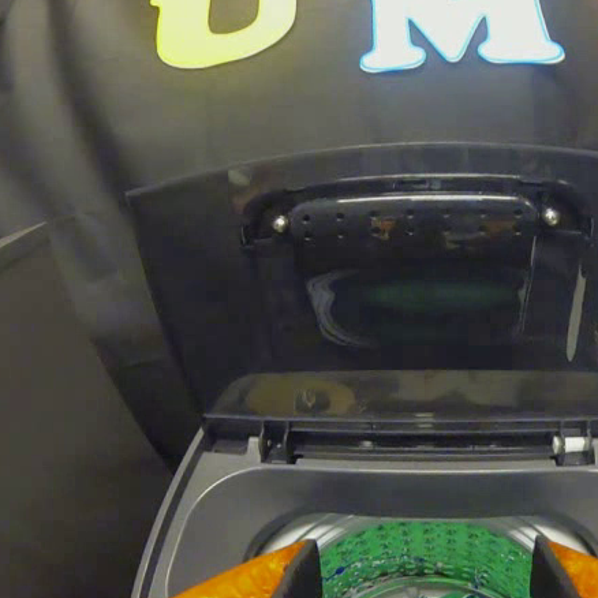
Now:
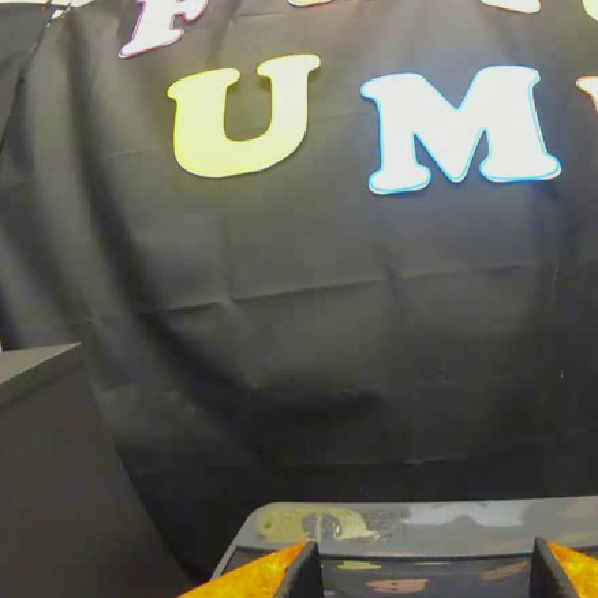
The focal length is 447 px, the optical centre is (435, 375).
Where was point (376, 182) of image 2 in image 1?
[367, 62]
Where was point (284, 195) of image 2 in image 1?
[270, 79]
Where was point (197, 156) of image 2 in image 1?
[180, 51]
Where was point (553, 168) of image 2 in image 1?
[556, 54]
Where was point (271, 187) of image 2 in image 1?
[256, 73]
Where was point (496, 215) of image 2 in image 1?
[494, 93]
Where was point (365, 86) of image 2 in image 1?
out of view
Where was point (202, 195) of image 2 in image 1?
[185, 86]
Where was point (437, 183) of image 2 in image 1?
[432, 63]
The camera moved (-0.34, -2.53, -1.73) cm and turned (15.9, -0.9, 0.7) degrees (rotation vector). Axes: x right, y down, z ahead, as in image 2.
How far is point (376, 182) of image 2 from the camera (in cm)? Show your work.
Same point in image 1: (367, 62)
Lens distortion: too large to triangulate
Estimated depth ≈ 74.5 cm
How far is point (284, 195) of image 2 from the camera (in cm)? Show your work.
Same point in image 1: (270, 79)
Lens distortion: too large to triangulate
Estimated depth ≈ 74.2 cm
